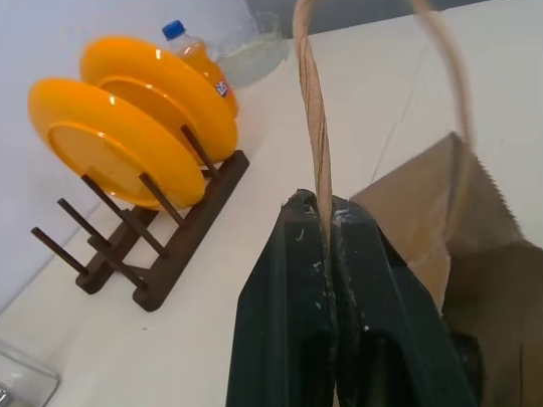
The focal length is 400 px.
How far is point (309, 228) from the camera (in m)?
0.075
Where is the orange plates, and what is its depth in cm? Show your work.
Pixel: (124, 132)
Edge pixels: (29, 91), (199, 200)
Size in the image = √((199 - 29)² + (200 - 91)²) = 202 px
Actual size ≈ 18.0 cm
Depth = focal length × actual size / size in the image = 400 × 18.0 / 202 = 35.6 cm
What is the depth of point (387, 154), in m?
0.397
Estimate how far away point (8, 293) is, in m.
0.482
